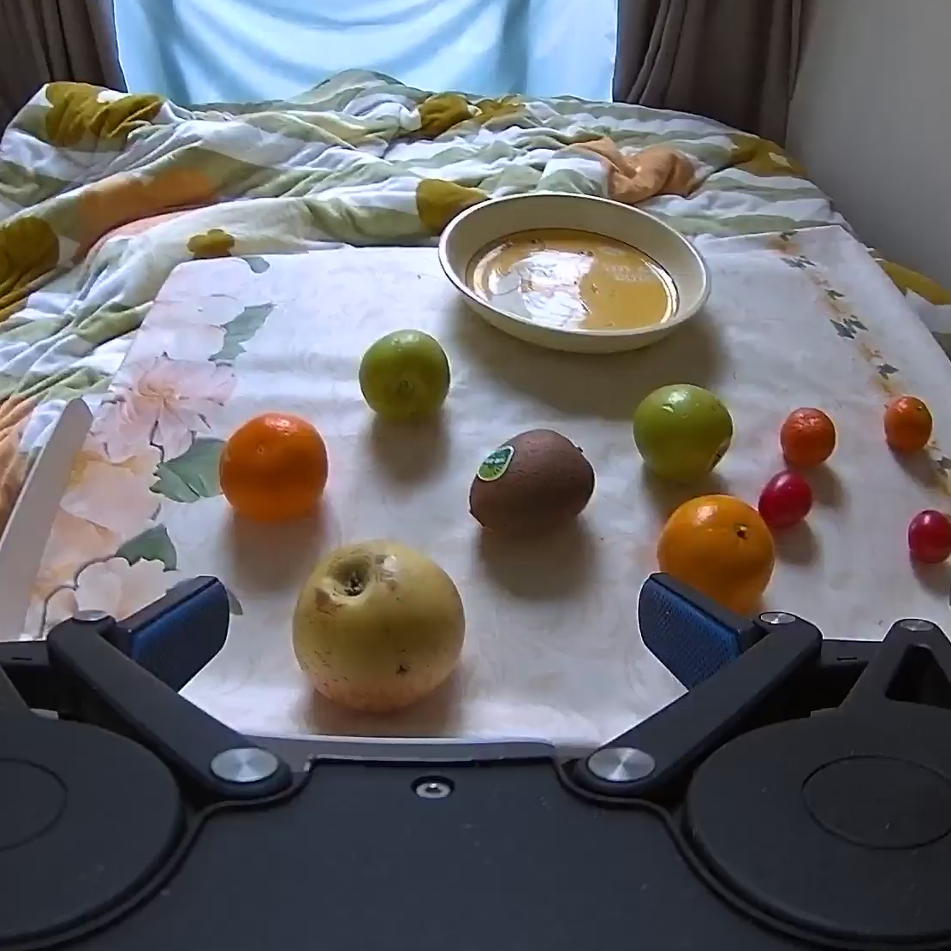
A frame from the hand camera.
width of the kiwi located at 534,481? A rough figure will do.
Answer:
Around 60 mm
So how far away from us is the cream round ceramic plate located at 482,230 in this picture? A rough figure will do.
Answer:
Around 483 mm
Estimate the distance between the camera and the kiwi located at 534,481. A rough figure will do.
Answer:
Around 293 mm
